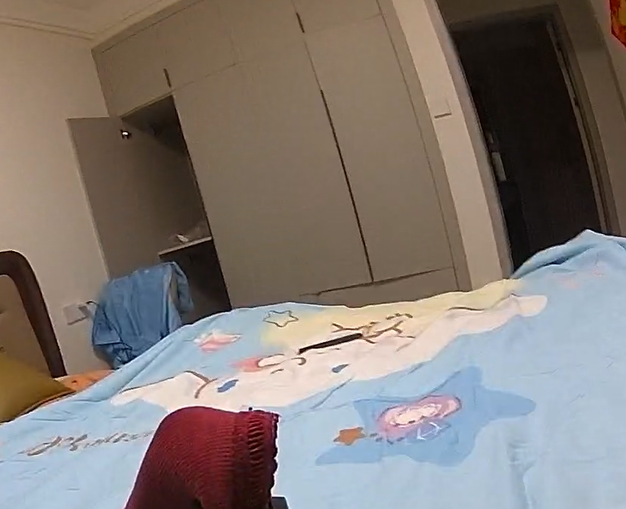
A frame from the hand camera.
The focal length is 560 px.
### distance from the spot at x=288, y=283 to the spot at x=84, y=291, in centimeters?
It's about 109.3 cm.

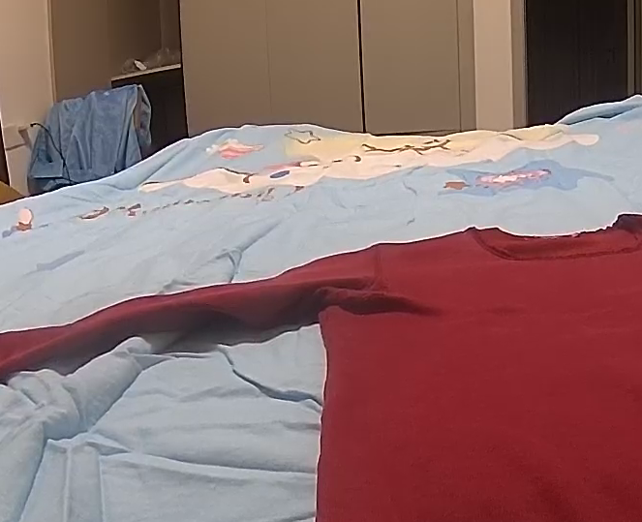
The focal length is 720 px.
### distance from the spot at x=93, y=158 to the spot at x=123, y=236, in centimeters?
It's about 203.6 cm.

